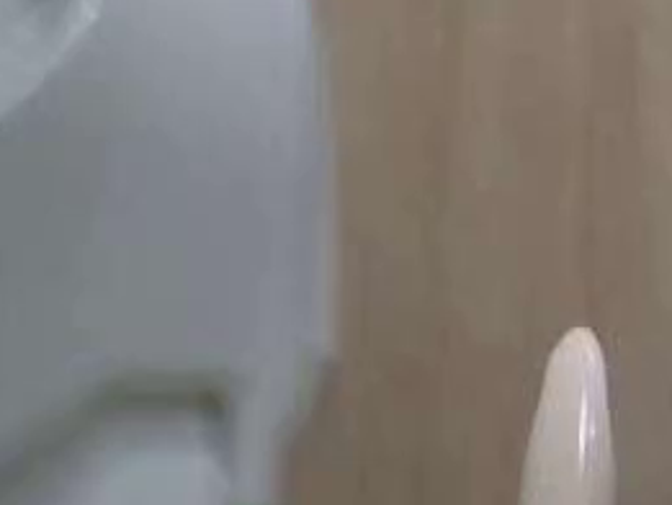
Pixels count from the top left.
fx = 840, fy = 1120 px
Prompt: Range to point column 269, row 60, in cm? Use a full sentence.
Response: From the viewpoint of this photo, point column 269, row 60 is 33.5 cm away.

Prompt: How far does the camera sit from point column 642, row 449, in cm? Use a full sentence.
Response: The camera sees point column 642, row 449 at a depth of 45.7 cm.

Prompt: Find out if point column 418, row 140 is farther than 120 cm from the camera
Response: no

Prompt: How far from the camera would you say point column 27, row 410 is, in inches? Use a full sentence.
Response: Point column 27, row 410 lies at roughly 11.0 in from the camera.

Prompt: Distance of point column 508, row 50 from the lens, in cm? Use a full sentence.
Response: Measured from the camera, point column 508, row 50 is 54.8 cm away.

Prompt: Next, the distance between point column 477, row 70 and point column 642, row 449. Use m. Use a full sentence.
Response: Measured in 3D, the distance from point column 477, row 70 to point column 642, row 449 is 0.219 m.

